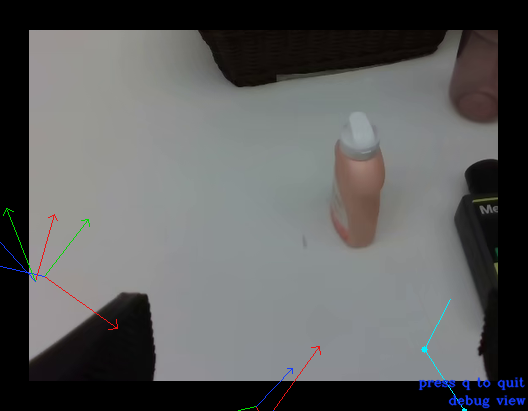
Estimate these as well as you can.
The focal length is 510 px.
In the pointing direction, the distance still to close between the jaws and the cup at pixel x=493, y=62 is 0.336 m.
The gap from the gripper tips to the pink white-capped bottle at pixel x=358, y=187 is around 0.236 m.
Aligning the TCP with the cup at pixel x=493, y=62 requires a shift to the right.
